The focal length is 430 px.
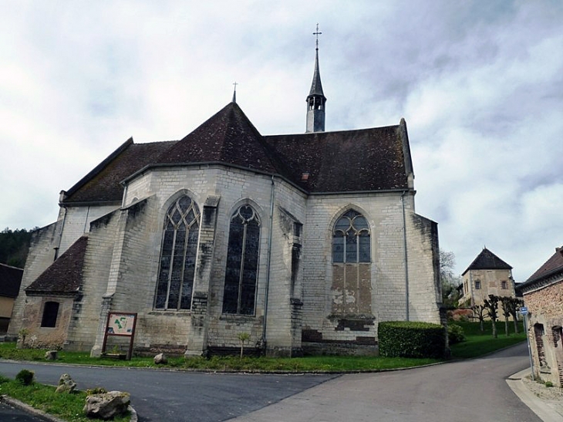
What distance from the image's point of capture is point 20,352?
1623 centimetres

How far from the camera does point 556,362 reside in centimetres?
1189

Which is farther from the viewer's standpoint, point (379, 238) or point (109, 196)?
point (109, 196)

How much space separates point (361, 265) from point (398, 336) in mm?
3969

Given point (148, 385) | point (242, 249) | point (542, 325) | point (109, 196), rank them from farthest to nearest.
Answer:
point (109, 196), point (242, 249), point (542, 325), point (148, 385)

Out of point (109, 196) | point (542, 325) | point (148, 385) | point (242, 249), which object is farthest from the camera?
point (109, 196)

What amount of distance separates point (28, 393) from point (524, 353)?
21.9m

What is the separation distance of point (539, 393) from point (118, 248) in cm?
1495

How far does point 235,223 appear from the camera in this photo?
18031mm

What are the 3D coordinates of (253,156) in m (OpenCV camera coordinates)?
(-1.29, -2.50, 19.53)

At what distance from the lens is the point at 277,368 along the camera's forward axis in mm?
13570

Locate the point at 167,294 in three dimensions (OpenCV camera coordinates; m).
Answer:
(-4.58, 3.35, 17.22)

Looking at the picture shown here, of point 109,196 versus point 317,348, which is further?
point 109,196

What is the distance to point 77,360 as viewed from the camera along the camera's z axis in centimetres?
1463

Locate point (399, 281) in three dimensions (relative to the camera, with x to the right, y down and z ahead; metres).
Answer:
(5.46, 3.27, 19.72)

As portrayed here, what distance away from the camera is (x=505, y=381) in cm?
1292

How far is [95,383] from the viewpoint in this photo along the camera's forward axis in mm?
9875

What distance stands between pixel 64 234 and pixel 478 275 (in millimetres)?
44201

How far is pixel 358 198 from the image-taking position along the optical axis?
70.4 ft

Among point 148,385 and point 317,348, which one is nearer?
point 148,385

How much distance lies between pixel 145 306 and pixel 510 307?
28292 mm

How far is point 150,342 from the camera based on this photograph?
54.1 ft

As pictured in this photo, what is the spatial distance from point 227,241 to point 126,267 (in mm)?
4140
